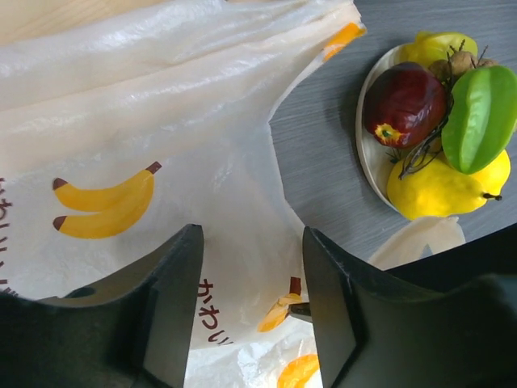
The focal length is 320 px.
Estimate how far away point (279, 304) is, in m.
0.165
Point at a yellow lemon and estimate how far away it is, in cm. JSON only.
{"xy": [440, 190], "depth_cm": 30.3}
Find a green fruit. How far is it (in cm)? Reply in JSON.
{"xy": [478, 113], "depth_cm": 27.5}
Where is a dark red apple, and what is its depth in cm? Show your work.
Location: (403, 104)
Edges: (374, 135), (433, 76)
Size in pixels = √((433 - 374)² + (135 - 76)²) = 83 px
True size ≈ 7.3 cm
Distance = focal length · true size / size in pixels = 320 · 7.3 / 83 = 28.1 cm
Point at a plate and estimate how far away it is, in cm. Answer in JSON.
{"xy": [367, 154], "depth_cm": 33.9}
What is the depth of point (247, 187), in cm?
17.4
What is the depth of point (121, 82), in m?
0.167
